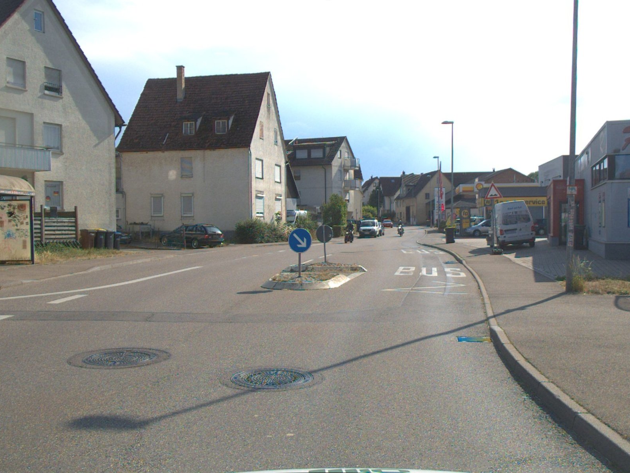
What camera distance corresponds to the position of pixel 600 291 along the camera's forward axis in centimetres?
1395

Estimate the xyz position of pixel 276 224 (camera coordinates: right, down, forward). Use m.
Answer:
(-3.18, -1.00, 52.99)

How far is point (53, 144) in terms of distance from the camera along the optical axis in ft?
104

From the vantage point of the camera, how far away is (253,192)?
154 ft

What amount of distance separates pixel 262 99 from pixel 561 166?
29452mm

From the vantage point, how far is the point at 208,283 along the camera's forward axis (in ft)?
54.3

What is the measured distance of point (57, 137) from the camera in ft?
104

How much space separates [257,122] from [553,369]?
141 feet

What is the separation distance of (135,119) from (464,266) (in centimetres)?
3416

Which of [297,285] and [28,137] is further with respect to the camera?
[28,137]

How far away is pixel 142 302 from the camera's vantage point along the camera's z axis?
12.6 meters

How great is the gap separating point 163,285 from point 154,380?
31.7 ft

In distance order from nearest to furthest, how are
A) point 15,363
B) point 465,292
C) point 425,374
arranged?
point 425,374
point 15,363
point 465,292

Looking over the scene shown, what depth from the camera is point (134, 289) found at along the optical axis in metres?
15.0

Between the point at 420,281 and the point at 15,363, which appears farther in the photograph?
the point at 420,281

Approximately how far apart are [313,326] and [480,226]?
5054cm

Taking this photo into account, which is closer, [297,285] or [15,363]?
[15,363]

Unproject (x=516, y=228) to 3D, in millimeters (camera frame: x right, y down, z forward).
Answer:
(10540, -380, 33204)

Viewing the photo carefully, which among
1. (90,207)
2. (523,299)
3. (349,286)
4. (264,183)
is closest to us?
(523,299)

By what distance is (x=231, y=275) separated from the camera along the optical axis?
1922 cm

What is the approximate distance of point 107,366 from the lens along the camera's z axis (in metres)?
7.23

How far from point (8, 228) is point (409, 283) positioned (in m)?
13.1

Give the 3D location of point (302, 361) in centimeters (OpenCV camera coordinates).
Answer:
(-14, 139, 743)
